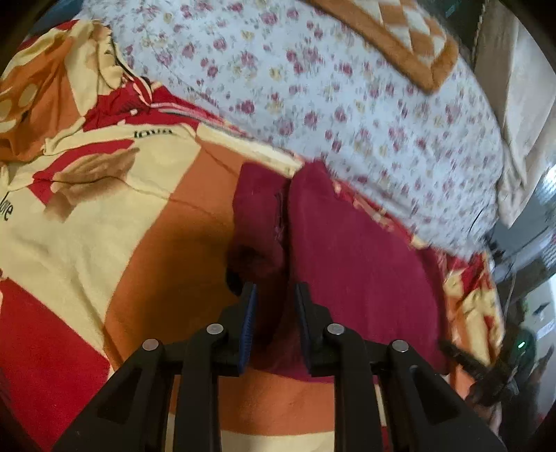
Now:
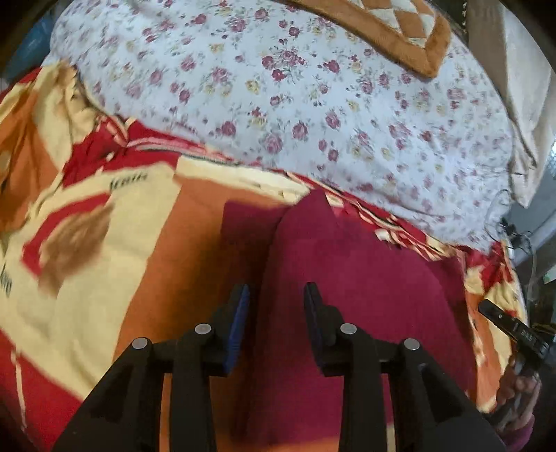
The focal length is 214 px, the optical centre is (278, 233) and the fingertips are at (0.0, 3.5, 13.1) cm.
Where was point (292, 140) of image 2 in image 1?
[302, 126]
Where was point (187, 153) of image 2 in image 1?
[206, 122]
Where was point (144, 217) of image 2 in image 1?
[166, 164]
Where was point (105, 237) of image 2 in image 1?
[127, 172]
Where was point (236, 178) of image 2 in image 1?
[249, 149]
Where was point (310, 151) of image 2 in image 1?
[317, 139]
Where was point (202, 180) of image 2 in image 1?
[219, 146]
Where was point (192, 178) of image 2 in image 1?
[210, 142]
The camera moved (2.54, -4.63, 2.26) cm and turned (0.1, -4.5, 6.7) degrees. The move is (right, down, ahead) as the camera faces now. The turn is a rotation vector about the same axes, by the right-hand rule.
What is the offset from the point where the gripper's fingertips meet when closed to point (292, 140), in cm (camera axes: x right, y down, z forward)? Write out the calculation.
Match in image 1: (302, 126)
Lens distortion: too large to triangulate
Estimated depth ≈ 31.9 cm
Right of the camera ≈ 2.3 cm
Down from the camera ≈ -14.8 cm
Offset = (right, down, depth) - fingertips = (2.3, -14.8, 31.9) - (0.0, 3.5, 13.1) = (2.3, -18.3, 18.8) cm
If I closed now, would that point be between the fingertips? no
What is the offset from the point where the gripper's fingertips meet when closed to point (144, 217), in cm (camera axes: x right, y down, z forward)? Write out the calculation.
Match in image 1: (166, 164)
Lens distortion: too large to triangulate
Estimated depth ≈ 19.1 cm
Right of the camera ≈ -13.8 cm
Down from the camera ≈ -1.6 cm
Offset = (right, down, depth) - fingertips = (-13.8, -1.6, 19.1) - (0.0, 3.5, 13.1) = (-13.8, -5.1, 6.0) cm
If I closed now, would that point be between the fingertips? no
